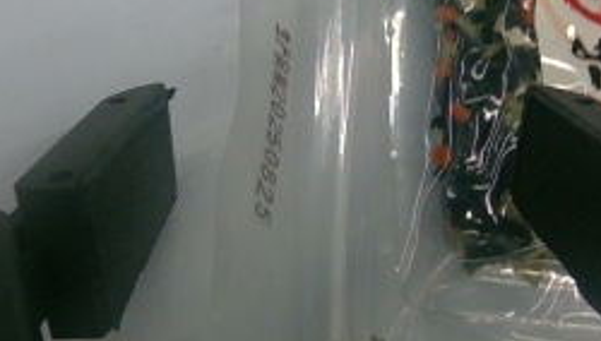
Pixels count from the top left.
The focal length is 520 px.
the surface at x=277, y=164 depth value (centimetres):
11.3
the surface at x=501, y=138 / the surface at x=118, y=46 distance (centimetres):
8.5
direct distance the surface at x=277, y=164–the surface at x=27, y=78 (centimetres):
5.5
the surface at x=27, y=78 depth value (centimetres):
10.8
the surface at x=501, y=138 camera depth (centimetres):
10.8
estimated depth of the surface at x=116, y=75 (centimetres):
11.2
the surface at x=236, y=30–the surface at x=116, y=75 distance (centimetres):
3.0
